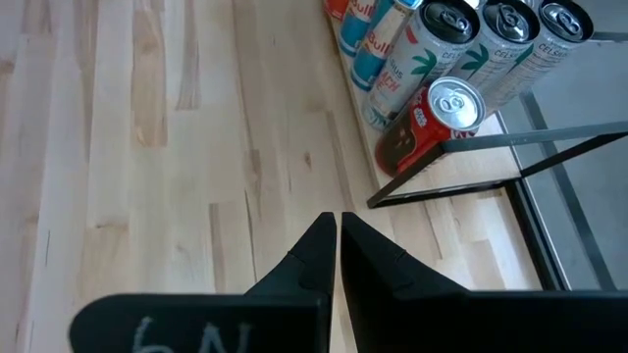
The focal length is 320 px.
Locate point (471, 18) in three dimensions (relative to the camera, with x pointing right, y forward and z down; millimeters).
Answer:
(137, 269, -136)

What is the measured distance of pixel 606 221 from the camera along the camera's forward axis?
1470 mm

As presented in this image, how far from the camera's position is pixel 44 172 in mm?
362

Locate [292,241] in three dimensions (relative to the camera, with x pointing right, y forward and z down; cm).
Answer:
(-2.2, 38.1, 7.8)

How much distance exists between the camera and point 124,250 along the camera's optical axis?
348mm

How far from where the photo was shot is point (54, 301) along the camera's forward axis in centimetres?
32.2

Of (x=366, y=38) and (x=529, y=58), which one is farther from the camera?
(x=366, y=38)

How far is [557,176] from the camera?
151.0 centimetres

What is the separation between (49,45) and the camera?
0.418 m

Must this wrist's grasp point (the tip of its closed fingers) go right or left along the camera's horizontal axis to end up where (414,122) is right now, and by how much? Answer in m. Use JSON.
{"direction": "right", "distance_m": 0.082}

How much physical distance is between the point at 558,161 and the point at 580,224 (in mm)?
1459

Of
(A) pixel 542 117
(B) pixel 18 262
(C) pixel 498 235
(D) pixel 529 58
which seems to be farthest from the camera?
(A) pixel 542 117

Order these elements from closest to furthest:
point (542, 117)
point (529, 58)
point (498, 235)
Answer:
1. point (529, 58)
2. point (498, 235)
3. point (542, 117)

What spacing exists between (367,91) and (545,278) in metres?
0.337

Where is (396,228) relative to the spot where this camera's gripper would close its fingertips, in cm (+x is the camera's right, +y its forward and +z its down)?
(9.9, 29.8, 4.8)

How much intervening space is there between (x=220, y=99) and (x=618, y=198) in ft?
6.423

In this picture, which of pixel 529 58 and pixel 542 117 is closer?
pixel 529 58

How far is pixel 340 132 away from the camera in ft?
1.454

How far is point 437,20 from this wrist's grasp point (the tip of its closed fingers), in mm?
235

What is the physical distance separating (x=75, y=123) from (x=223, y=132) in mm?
178

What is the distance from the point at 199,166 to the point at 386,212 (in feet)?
0.799

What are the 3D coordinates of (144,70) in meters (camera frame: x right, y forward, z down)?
(-0.225, 0.428, -0.145)

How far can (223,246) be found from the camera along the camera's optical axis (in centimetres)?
36.7

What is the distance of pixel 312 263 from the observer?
0.226 feet

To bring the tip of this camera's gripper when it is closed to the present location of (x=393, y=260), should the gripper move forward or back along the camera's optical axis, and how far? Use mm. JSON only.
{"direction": "back", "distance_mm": 39}

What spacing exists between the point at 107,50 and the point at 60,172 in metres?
0.179

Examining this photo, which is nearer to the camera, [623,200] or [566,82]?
[623,200]
